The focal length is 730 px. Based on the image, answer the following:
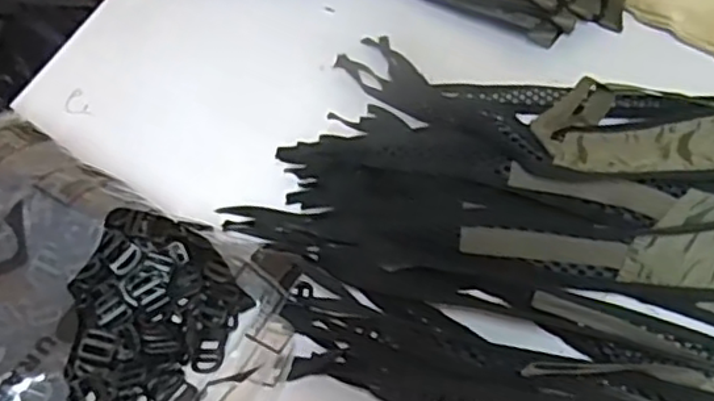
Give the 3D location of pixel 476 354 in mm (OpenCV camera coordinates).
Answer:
(85, 109, 525)

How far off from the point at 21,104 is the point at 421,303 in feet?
1.50

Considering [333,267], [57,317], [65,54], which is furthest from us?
[65,54]

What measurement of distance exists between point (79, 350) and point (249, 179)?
0.21 metres

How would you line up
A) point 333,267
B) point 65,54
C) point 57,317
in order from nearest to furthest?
point 57,317 < point 333,267 < point 65,54

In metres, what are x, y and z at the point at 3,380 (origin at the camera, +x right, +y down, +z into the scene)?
(-0.249, 0.126, 0.520)

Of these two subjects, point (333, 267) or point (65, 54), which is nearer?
point (333, 267)

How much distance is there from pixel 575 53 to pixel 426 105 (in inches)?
7.03

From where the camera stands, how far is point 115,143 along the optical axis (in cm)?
71.1

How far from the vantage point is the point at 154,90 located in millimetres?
763

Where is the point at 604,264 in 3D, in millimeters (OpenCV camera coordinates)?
(188, 48, 560)

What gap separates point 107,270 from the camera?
58.1cm

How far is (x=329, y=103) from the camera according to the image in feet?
2.38

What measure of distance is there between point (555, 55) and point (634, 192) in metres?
0.24

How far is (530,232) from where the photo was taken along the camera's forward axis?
22.14 inches

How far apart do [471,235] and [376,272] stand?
8.2 cm

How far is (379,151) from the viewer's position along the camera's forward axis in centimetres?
62.8

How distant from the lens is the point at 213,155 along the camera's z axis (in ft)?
2.28

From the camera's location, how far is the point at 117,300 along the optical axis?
58.0 centimetres

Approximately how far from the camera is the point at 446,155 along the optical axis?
2.005 ft

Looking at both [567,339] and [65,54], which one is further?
[65,54]

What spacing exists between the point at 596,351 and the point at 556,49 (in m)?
0.34
